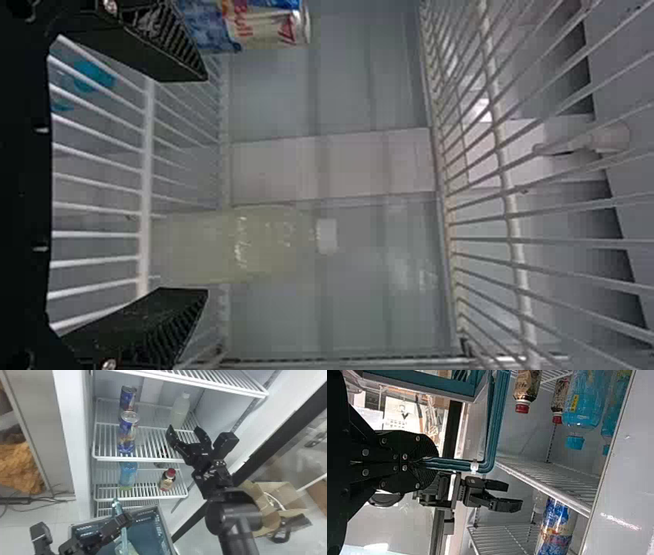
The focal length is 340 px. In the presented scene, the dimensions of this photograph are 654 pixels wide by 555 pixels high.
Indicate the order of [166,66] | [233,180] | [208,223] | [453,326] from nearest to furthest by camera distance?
[166,66]
[208,223]
[453,326]
[233,180]

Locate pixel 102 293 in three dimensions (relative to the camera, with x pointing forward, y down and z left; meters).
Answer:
(0.413, 0.137, 0.285)

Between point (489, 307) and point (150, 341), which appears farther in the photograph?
point (489, 307)

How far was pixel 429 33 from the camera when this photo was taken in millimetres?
429

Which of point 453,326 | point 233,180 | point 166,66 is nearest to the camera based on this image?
point 166,66

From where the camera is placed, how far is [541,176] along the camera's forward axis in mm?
402

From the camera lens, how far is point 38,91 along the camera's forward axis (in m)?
0.084

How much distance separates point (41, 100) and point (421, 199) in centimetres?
39.2

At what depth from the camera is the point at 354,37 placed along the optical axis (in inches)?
18.39

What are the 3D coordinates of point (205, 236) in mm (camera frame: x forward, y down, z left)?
(279, 44, 105)

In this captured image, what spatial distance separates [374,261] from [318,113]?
0.209 m

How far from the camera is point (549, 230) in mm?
404

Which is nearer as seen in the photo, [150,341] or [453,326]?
[150,341]

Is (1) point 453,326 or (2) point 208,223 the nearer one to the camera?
(2) point 208,223

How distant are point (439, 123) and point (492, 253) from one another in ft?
0.564

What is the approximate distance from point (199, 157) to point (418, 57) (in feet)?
1.062

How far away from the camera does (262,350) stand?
41.0cm

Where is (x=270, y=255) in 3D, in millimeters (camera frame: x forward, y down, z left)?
(271, 58, 50)

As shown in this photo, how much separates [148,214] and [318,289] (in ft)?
0.741

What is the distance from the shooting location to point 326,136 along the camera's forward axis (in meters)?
0.440

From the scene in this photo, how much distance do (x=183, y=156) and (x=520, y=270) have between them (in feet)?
1.302

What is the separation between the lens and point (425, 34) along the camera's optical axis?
1.445 feet

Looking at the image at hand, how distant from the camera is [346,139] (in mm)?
436
